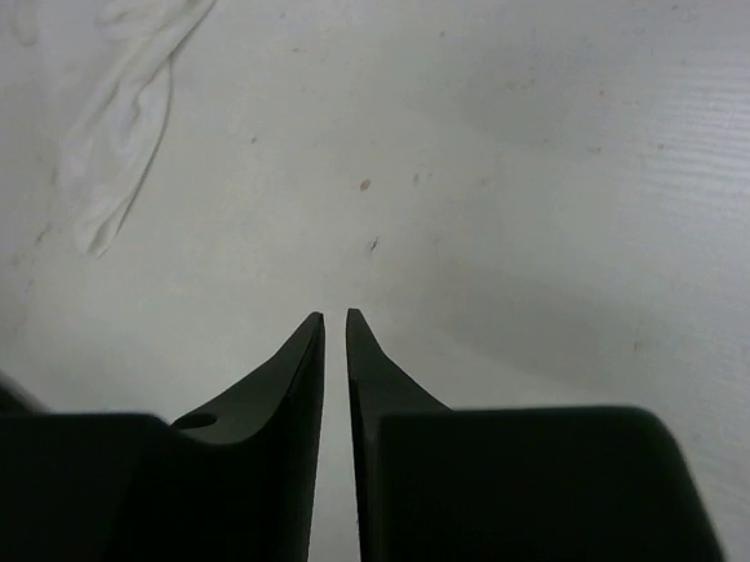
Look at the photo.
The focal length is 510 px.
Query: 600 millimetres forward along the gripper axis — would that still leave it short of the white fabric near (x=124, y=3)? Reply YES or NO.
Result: NO
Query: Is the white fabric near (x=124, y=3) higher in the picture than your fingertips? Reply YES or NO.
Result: YES
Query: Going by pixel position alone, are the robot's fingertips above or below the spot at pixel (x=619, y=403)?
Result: Above
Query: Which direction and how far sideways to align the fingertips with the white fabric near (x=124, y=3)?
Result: Left by 13.6 centimetres
